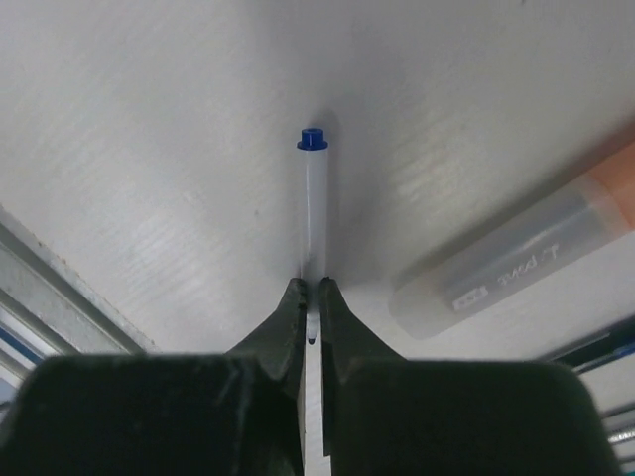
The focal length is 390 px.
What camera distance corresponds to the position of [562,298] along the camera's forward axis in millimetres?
146

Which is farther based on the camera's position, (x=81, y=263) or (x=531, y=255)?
(x=81, y=263)

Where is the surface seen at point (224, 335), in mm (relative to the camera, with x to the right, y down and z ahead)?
(-41, 41, 168)

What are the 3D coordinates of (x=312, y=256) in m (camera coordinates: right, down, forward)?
(-0.003, 0.006, 0.140)

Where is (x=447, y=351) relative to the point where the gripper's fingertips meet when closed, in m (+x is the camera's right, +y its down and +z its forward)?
(0.056, 0.029, 0.013)

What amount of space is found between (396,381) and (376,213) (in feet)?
0.347

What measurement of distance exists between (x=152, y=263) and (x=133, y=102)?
0.061 metres

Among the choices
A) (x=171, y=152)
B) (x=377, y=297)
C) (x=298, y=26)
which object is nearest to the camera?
(x=298, y=26)

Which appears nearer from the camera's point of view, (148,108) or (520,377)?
(520,377)

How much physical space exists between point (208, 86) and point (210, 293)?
8.0cm

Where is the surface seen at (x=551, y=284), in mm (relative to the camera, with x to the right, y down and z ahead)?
(87, 16, 144)

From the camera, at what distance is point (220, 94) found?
0.396ft

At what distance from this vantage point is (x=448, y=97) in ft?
0.380

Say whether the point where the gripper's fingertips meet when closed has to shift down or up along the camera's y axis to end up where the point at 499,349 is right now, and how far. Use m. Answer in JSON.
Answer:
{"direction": "down", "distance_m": 0.028}

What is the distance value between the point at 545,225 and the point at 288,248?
8.6cm

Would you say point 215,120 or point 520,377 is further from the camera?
point 215,120

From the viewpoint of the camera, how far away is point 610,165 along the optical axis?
0.111m

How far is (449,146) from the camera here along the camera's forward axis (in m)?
0.122

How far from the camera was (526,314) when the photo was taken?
0.151 m

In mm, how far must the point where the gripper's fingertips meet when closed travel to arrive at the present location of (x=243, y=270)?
29

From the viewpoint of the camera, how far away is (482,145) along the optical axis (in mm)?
121

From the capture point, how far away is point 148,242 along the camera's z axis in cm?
14.9

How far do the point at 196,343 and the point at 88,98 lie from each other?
0.106 m

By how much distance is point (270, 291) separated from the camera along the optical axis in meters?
0.155

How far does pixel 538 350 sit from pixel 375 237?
0.087m

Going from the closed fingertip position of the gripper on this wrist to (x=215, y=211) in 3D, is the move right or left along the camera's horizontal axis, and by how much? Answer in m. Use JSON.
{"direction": "left", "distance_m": 0.036}

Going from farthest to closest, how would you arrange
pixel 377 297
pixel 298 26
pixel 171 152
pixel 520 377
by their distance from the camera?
pixel 377 297
pixel 171 152
pixel 298 26
pixel 520 377
